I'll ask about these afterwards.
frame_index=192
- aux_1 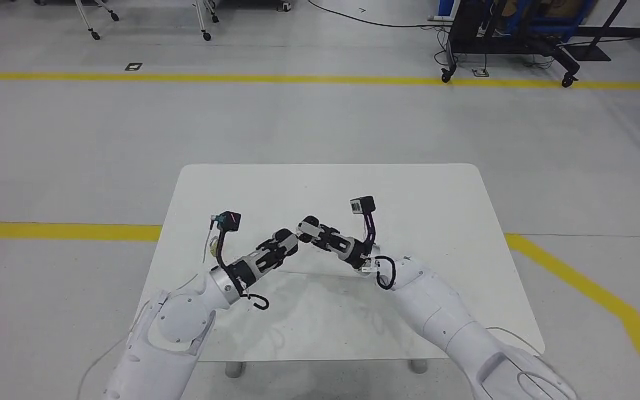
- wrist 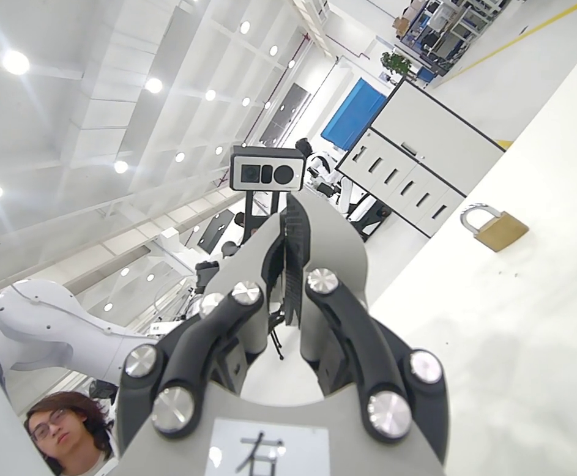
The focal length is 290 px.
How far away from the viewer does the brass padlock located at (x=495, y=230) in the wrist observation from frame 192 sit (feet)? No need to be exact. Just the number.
1

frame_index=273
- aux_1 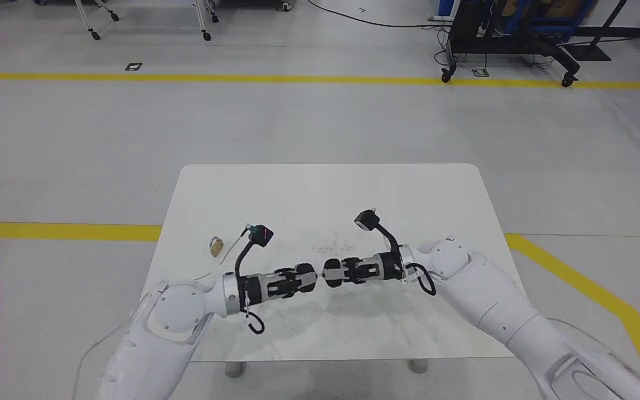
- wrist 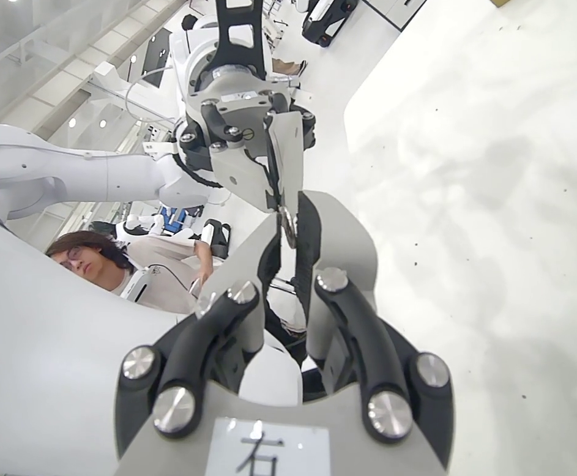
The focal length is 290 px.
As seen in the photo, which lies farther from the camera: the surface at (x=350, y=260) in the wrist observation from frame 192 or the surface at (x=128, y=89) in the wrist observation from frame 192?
surface at (x=128, y=89) in the wrist observation from frame 192

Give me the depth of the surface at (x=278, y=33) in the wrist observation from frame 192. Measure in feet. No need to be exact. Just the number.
17

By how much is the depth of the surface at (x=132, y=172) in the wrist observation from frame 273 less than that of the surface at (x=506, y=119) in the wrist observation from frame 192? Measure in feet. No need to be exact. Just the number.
6

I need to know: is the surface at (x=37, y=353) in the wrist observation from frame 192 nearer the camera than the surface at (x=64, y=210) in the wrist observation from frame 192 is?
yes

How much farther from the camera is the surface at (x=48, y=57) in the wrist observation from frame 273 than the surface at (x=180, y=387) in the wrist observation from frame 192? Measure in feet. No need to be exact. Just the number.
11

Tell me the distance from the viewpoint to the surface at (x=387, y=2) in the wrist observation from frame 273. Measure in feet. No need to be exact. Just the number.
7

